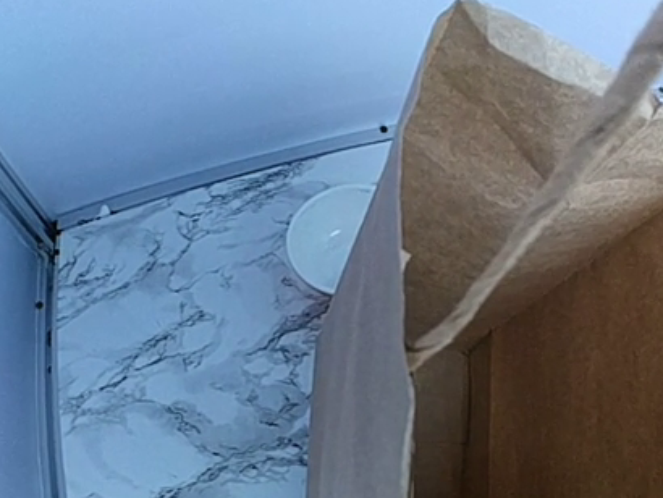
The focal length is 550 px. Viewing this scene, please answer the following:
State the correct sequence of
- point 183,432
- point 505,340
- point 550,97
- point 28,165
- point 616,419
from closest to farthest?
point 550,97
point 616,419
point 505,340
point 183,432
point 28,165

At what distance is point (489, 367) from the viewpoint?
0.282m

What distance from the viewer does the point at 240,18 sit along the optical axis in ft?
1.599

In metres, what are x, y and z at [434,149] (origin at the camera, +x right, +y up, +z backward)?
(0.031, 0.030, -0.162)

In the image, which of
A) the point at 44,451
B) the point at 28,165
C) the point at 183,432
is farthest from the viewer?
the point at 28,165

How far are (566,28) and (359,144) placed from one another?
280 mm

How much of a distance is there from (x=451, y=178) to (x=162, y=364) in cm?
39.6

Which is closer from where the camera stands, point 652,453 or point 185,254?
point 652,453

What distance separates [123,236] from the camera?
57.8 centimetres

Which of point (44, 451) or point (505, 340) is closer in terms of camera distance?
point (505, 340)

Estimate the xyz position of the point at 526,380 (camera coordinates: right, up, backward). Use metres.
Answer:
(0.096, -0.064, -0.251)

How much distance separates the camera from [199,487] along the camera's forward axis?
16.59 inches

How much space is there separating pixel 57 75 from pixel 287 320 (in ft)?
1.093

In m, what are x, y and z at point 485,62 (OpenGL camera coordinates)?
(0.040, 0.051, -0.137)

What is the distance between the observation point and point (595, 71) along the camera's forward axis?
0.443ft

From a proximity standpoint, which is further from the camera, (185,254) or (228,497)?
(185,254)

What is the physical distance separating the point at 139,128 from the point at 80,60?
108mm

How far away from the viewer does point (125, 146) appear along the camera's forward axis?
574mm

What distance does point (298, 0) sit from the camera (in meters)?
0.485

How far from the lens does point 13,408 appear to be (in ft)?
1.579

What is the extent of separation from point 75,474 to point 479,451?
371 mm

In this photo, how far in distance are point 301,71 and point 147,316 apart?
0.291 metres

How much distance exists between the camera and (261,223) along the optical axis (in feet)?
1.850
